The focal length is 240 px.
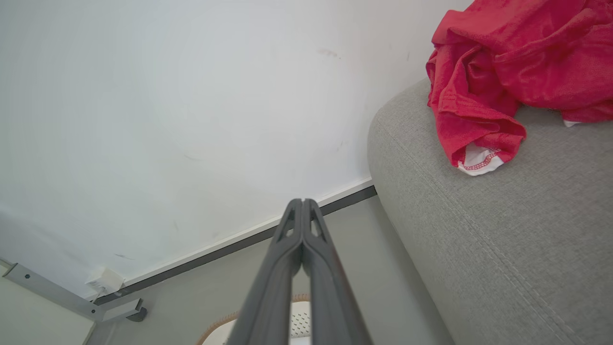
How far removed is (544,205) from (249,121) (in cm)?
54.3

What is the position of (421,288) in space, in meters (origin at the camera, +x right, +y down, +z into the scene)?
(0.246, 0.206, 0.481)

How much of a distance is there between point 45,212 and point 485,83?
3.555 ft

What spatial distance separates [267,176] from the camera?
0.666 metres

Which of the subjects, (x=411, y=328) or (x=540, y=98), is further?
(x=411, y=328)

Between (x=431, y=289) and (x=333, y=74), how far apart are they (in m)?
0.463

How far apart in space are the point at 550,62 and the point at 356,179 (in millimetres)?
520

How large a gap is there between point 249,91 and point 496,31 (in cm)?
45.2

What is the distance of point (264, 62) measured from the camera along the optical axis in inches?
19.55

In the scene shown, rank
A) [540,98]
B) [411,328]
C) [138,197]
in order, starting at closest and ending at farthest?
[540,98], [411,328], [138,197]

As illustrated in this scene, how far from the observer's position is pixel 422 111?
1.087ft

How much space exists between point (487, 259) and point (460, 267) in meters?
0.030

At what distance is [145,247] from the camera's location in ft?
2.588

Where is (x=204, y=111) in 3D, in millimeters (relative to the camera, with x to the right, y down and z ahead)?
(-236, -187, 546)

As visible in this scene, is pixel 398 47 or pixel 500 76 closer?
pixel 500 76

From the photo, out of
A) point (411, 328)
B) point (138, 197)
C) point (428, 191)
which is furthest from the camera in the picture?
point (138, 197)

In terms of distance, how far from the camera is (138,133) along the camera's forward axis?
1.844ft

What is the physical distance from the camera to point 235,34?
463 mm

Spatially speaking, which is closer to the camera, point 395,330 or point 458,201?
point 458,201

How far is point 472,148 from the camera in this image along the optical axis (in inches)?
9.26

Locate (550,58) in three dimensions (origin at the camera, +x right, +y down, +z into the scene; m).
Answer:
(0.219, -0.117, 0.190)

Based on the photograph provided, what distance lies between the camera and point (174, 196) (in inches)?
26.69

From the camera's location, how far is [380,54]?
1.656 feet
